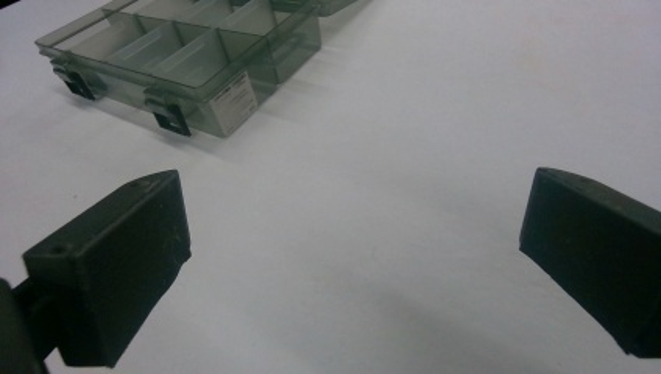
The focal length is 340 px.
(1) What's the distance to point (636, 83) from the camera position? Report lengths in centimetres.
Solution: Along the camera's viewing axis, point (636, 83) is 20.3 cm out.
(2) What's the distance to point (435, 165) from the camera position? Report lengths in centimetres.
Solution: Along the camera's viewing axis, point (435, 165) is 18.7 cm out.
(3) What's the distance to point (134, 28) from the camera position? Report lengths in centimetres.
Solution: Along the camera's viewing axis, point (134, 28) is 28.7 cm out.
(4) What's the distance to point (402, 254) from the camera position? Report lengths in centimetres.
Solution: Along the camera's viewing axis, point (402, 254) is 15.6 cm out.
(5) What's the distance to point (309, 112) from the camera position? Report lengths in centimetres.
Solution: Along the camera's viewing axis, point (309, 112) is 23.2 cm out.
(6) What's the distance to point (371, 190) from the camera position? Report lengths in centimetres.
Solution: Along the camera's viewing axis, point (371, 190) is 18.2 cm out.
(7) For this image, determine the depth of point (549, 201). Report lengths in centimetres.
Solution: In this image, the depth of point (549, 201) is roughly 8.0 cm.
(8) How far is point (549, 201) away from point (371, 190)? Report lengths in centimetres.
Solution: The actual distance between point (549, 201) and point (371, 190) is close to 10.6 cm.
